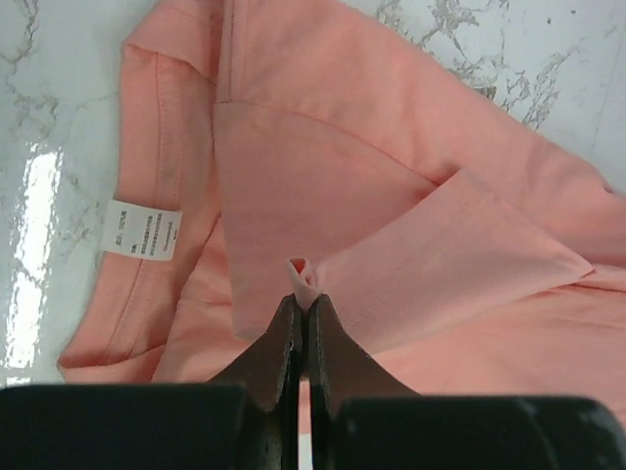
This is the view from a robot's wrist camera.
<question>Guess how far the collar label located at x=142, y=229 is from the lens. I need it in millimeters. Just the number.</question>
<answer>219</answer>
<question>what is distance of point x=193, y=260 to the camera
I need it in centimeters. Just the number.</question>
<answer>22.5</answer>
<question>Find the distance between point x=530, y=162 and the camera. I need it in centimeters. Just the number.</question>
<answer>29.1</answer>
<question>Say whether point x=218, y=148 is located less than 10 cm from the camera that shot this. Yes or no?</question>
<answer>No</answer>
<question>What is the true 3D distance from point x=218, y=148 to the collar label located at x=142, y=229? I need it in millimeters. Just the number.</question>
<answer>54</answer>
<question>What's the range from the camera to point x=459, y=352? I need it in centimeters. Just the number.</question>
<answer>30.0</answer>
